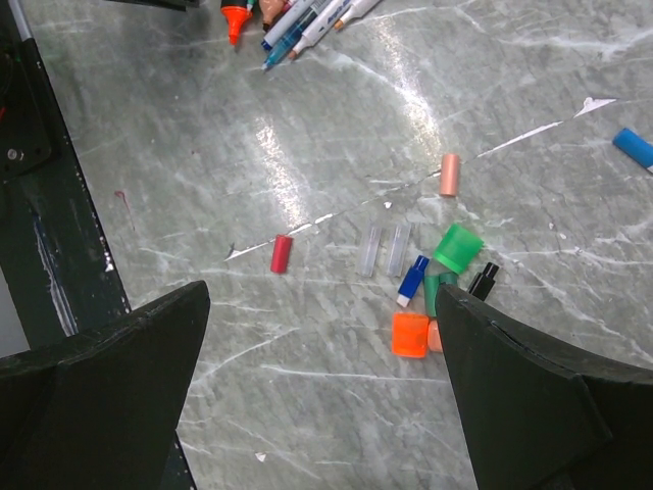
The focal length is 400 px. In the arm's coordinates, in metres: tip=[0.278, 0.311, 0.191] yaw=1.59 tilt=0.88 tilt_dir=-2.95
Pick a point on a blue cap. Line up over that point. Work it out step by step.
Blue cap: at (626, 140)
Where the gripper would land: (374, 263)
Gap right in the image ≈ 0.177 m
Gap up in the image ≈ 0.089 m
Image right, in the arm's axes = (cos(yaw), sin(yaw)) = (cos(1.59), sin(1.59)) = (-0.019, 1.000)
Image up, in the arm's axes = (-sin(yaw), cos(yaw)) = (-1.000, -0.019)
Move = gap right · image right + gap up · image up = 0.177 · (-0.019, 1.000) + 0.089 · (-1.000, -0.019) = (-0.092, 0.175) m
Target = tip + move = (0.278, 0.311) + (-0.092, 0.175) = (0.186, 0.486) m
Length of the move = √((-0.092)² + 0.175²) = 0.198 m
Already lined up (within 0.02 m)? 0.198 ≥ 0.02, so no
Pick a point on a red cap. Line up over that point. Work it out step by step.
Red cap: at (284, 242)
Where the gripper would land: (374, 263)
Gap right in the image ≈ -0.074 m
Gap up in the image ≈ 0.016 m
Image right, in the arm's axes = (cos(yaw), sin(yaw)) = (cos(1.59), sin(1.59)) = (-0.019, 1.000)
Image up, in the arm's axes = (-sin(yaw), cos(yaw)) = (-1.000, -0.019)
Move = gap right · image right + gap up · image up = -0.074 · (-0.019, 1.000) + 0.016 · (-1.000, -0.019) = (-0.015, -0.074) m
Target = tip + move = (0.278, 0.311) + (-0.015, -0.074) = (0.263, 0.237) m
Length of the move = √((-0.015)² + (-0.074)²) = 0.076 m
Already lined up (within 0.02 m)? 0.076 ≥ 0.02, so no
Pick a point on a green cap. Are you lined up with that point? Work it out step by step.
Green cap: at (459, 247)
Where the gripper would land: (374, 263)
Gap right in the image ≈ 0.064 m
Gap up in the image ≈ 0.014 m
Image right, in the arm's axes = (cos(yaw), sin(yaw)) = (cos(1.59), sin(1.59)) = (-0.019, 1.000)
Image up, in the arm's axes = (-sin(yaw), cos(yaw)) = (-1.000, -0.019)
Move = gap right · image right + gap up · image up = 0.064 · (-0.019, 1.000) + 0.014 · (-1.000, -0.019) = (-0.015, 0.064) m
Target = tip + move = (0.278, 0.311) + (-0.015, 0.064) = (0.263, 0.375) m
Length of the move = √((-0.015)² + 0.064²) = 0.066 m
Lined up (within 0.02 m)? 0.066 ≥ 0.02, so no
